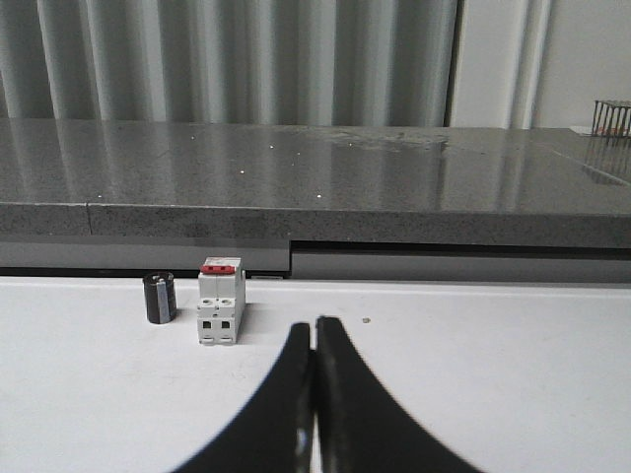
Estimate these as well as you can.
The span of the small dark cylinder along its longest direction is 5.2 cm.
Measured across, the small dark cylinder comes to 2.8 cm.
